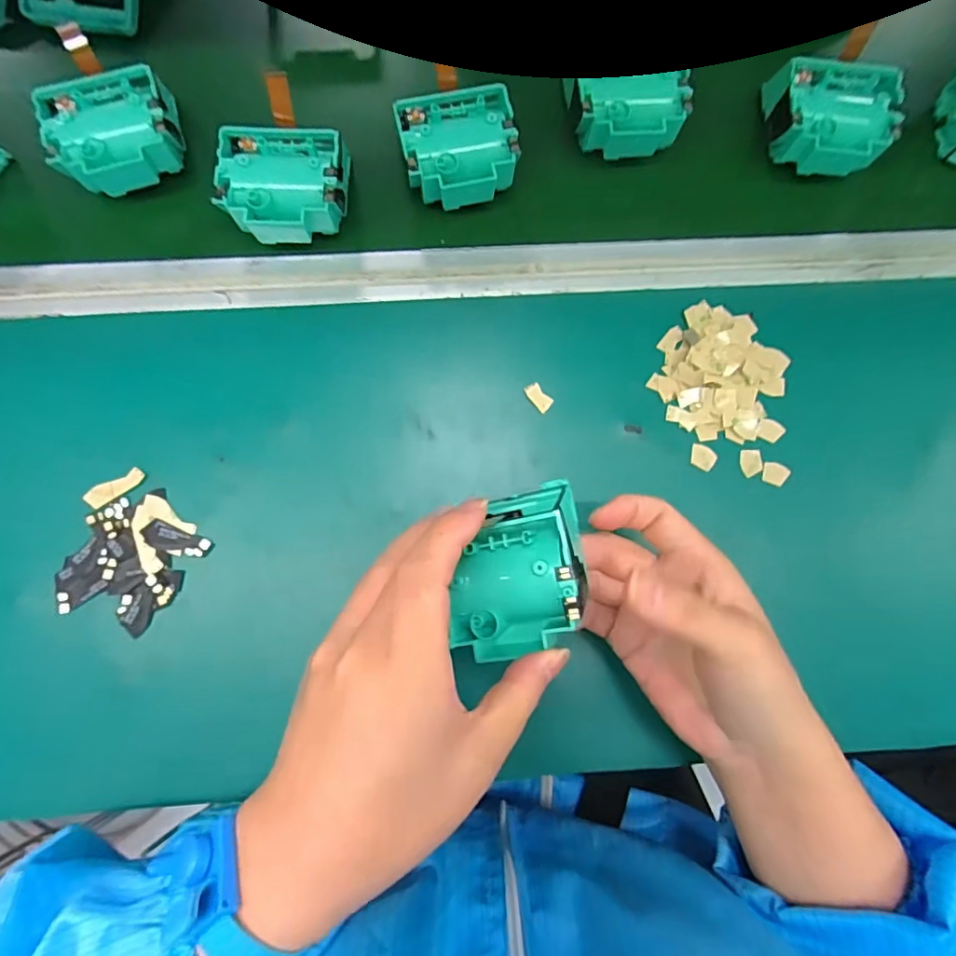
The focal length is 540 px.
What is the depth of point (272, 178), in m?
0.331
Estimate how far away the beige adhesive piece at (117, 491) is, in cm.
33.1
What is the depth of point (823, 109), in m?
0.348
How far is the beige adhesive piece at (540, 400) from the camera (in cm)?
35.0
